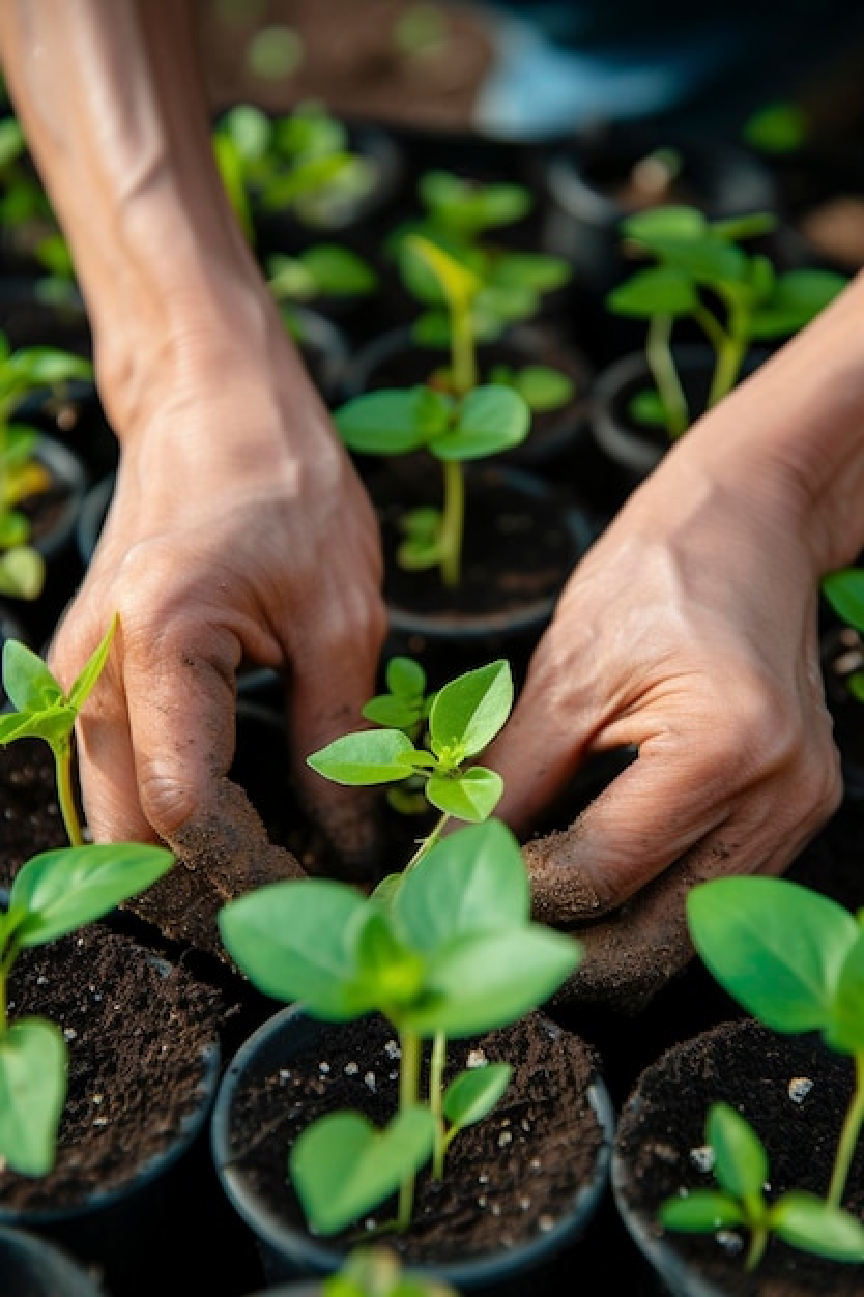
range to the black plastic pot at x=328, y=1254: 0.482 m
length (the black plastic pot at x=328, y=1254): 0.080 m
